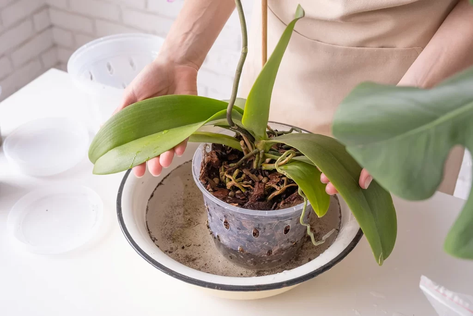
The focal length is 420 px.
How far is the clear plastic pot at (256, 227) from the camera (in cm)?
57.0
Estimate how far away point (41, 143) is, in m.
0.86
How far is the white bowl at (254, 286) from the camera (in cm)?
53.1
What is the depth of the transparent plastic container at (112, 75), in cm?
108.0
